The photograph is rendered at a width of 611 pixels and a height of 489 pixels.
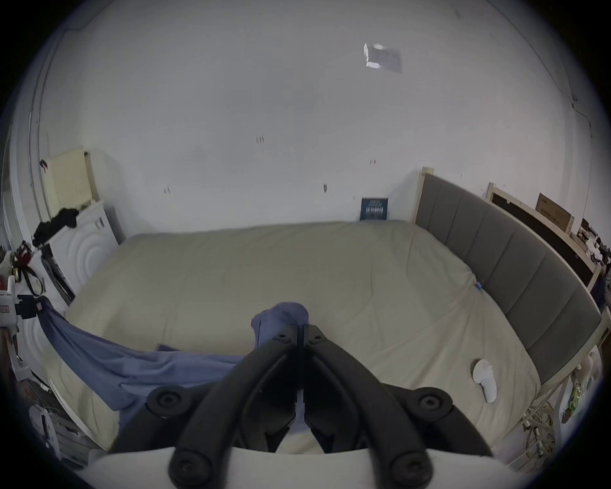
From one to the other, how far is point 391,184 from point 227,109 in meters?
1.008

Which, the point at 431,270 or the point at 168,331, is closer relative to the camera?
the point at 168,331

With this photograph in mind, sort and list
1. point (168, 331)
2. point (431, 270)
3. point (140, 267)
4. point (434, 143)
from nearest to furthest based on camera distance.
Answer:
point (168, 331) < point (431, 270) < point (140, 267) < point (434, 143)

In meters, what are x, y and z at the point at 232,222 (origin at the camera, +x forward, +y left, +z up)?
(1.052, 0.440, 0.135)

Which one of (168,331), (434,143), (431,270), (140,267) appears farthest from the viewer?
(434,143)

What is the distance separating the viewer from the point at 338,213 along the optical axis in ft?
3.535

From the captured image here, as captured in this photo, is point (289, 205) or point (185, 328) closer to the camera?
point (185, 328)

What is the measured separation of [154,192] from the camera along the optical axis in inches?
35.55

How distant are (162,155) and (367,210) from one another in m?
1.293

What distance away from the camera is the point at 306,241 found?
85.4 cm

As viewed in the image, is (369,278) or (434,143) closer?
(369,278)

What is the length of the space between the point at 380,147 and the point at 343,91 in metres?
0.367

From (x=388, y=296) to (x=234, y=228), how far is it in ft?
3.002

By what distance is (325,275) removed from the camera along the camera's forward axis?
0.652m

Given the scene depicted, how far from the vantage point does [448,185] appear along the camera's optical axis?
0.700m

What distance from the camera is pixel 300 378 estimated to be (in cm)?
8.5

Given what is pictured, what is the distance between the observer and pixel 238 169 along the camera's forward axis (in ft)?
2.967

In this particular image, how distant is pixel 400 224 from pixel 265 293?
842 mm

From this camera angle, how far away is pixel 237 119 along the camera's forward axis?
0.767m

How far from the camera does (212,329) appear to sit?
1.495 feet

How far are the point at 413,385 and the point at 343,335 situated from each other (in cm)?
22.9

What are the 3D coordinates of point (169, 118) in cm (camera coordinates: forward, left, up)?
(69.3, 76.6, 71.6)

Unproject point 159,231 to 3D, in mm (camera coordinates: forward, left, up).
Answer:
(1038, 1021, 91)
